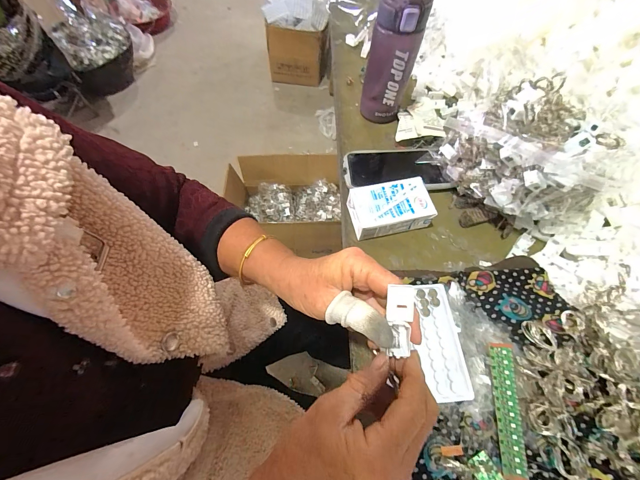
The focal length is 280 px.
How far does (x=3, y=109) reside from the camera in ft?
0.489

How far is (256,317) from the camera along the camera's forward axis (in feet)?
1.579

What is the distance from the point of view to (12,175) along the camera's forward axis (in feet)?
0.462

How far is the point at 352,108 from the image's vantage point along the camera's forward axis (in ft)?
1.710

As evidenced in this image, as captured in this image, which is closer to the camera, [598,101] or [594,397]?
[594,397]

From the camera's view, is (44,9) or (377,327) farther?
(44,9)

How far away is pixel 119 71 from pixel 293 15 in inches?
36.58

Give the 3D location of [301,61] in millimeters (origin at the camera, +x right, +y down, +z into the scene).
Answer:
(-98, -923, 1447)

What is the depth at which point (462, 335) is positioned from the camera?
348 mm

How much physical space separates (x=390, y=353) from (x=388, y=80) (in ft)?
1.327

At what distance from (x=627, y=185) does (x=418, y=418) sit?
0.462 m

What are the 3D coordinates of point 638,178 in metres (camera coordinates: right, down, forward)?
(0.437, -0.085, 0.398)

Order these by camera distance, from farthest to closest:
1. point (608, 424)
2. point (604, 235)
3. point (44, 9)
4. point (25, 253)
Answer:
point (44, 9) → point (604, 235) → point (608, 424) → point (25, 253)

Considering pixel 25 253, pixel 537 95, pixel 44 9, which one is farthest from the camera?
pixel 44 9

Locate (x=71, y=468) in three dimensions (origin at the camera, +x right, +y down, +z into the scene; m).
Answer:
(-0.138, 0.127, 0.157)

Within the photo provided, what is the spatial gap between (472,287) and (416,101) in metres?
0.359

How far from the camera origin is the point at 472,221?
0.425m

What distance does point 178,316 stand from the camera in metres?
0.268

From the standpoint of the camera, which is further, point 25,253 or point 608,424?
point 608,424

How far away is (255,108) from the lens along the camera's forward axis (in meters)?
1.506

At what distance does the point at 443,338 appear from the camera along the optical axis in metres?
0.345

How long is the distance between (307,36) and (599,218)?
140.8 cm

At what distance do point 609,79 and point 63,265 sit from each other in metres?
0.670
